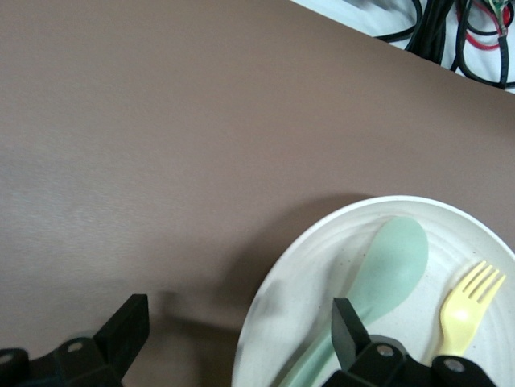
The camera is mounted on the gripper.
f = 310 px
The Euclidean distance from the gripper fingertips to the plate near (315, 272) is 5.1 cm.
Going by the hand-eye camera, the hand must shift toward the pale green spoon up.
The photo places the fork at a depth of 20.1 cm.
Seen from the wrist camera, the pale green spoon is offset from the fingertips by 9.3 cm to the right.
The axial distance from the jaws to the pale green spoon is 2.9 cm.
